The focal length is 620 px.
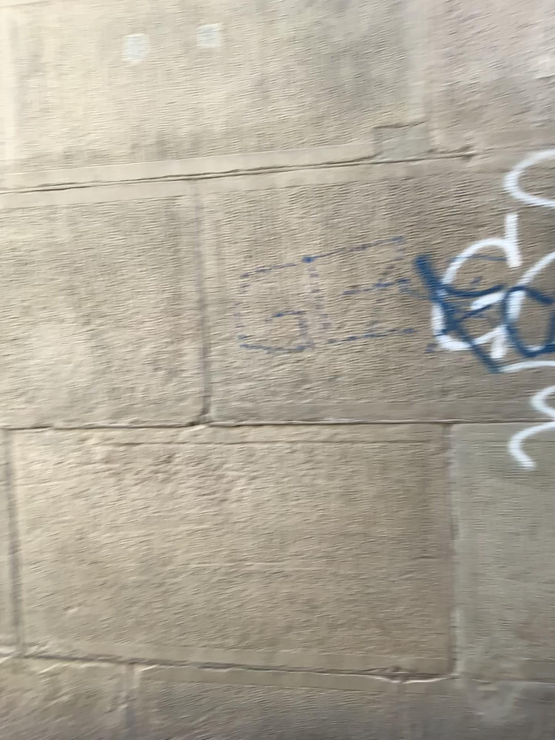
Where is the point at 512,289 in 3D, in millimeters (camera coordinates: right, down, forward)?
(775, -262, 2055)

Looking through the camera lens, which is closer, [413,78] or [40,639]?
[413,78]

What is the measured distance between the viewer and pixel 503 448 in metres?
2.09

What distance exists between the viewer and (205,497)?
2.29 metres

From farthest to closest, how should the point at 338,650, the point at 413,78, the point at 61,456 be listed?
the point at 61,456
the point at 338,650
the point at 413,78

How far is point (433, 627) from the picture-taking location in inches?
85.3

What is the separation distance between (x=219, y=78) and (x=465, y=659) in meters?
2.21

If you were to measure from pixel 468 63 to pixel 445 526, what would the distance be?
1.56m

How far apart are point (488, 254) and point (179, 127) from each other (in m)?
1.18

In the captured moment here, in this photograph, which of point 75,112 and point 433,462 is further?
point 75,112

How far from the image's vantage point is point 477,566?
2.13 metres

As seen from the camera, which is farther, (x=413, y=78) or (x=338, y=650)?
(x=338, y=650)

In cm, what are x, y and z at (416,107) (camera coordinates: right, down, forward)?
(46, -88, 208)

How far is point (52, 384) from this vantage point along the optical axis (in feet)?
7.73

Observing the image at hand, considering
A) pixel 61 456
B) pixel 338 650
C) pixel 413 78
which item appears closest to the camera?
pixel 413 78

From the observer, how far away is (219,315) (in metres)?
2.24

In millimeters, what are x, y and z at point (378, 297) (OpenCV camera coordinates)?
(347, -243, 2139)

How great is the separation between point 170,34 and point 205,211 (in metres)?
0.64

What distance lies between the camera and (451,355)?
211 centimetres

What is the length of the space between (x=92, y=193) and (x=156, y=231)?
284mm

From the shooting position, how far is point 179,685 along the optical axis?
92.0 inches

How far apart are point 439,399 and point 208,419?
0.83m

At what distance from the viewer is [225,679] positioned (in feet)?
7.56
